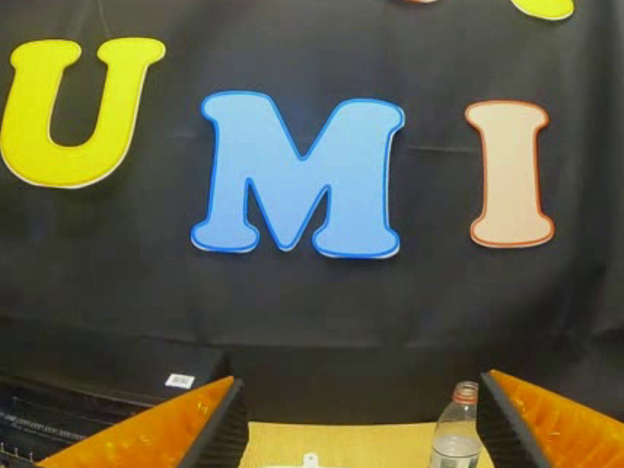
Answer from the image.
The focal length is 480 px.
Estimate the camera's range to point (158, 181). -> 73 cm
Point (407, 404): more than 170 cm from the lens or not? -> nope
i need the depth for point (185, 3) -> 74 cm
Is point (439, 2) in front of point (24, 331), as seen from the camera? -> nope
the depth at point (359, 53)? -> 76 cm
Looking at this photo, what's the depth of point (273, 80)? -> 75 cm
